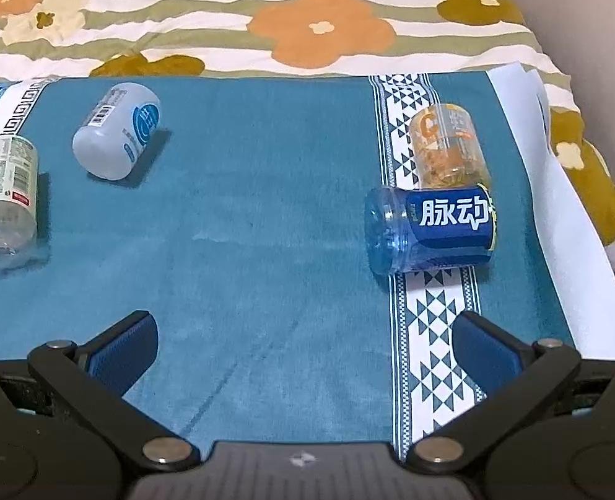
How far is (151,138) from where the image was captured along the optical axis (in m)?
0.421

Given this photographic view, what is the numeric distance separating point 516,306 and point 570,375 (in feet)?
0.875

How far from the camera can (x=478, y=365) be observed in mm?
116

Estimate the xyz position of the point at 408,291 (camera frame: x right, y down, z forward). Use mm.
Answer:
(75, 31, 338)

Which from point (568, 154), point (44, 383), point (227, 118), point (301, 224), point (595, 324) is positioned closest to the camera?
point (44, 383)

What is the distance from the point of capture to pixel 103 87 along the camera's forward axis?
0.466m

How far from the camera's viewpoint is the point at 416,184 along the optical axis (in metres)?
0.392

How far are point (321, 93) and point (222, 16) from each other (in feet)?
1.756

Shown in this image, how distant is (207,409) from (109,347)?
0.680 ft

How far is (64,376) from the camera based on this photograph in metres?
0.075

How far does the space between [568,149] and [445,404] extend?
0.454 meters

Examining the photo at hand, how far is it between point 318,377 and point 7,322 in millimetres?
248

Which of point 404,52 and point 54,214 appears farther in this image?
point 404,52

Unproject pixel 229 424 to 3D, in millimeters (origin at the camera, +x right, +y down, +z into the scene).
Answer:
(-50, 114, 283)

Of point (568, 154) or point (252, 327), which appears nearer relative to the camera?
point (252, 327)

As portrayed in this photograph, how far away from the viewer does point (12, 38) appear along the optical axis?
865 mm

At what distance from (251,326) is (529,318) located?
204mm

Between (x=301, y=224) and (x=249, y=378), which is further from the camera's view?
(x=301, y=224)

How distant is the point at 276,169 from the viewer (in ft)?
1.313

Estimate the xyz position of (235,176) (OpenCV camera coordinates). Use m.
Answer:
(-0.063, -0.064, 0.396)

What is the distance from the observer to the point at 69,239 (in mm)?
356

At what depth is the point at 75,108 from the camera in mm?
447

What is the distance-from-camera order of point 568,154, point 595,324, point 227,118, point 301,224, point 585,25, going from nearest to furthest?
point 595,324 < point 301,224 < point 227,118 < point 568,154 < point 585,25
